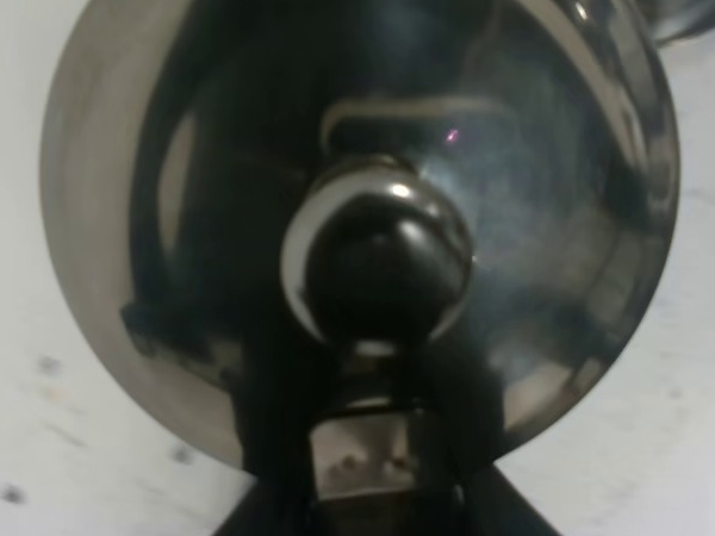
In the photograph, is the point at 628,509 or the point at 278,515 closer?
the point at 278,515

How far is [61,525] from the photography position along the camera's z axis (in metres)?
0.315

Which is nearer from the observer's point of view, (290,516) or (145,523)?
(290,516)

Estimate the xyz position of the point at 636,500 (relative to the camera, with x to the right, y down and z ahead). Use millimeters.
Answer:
(95, 79, 247)

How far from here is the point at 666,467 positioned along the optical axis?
0.244m

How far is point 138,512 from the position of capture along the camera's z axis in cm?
30.6

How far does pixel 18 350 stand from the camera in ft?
1.051

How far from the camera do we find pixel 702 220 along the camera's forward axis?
23.3cm

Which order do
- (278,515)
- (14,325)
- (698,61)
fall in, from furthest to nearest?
1. (14,325)
2. (698,61)
3. (278,515)

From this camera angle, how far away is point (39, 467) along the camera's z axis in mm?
317

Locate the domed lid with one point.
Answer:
(534, 226)

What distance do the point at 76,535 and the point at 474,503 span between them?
270 mm

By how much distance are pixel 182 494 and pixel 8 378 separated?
0.095 meters

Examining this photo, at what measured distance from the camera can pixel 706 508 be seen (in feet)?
0.789

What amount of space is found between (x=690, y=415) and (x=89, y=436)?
23.6 centimetres

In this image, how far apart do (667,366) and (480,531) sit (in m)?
0.173

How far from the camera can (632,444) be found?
0.246 m

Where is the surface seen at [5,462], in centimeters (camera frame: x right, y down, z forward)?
(-15.6, 8.6, 32.3)
